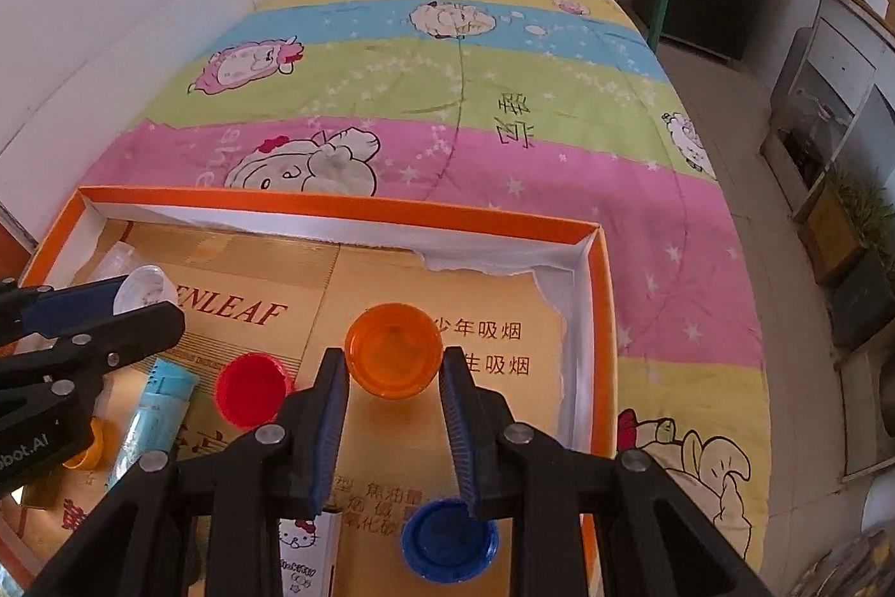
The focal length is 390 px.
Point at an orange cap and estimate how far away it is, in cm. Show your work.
Location: (394, 350)
Edges: (383, 303), (405, 398)
Span in pixels = sqrt((405 - 383)^2 + (398 - 303)^2) = 98 px
Actual span ≈ 3.1 cm
Distance from the camera = focal length * actual span / span in pixels = 390 * 3.1 / 98 = 12.3 cm
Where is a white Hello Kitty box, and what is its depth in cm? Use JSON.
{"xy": [308, 566], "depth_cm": 9.8}
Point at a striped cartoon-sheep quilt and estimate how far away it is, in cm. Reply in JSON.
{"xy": [464, 93], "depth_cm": 25.6}
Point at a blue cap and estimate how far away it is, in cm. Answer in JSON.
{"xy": [450, 537], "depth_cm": 10.3}
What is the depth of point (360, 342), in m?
0.123
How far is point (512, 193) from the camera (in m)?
0.200
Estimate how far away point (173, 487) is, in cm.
6.1
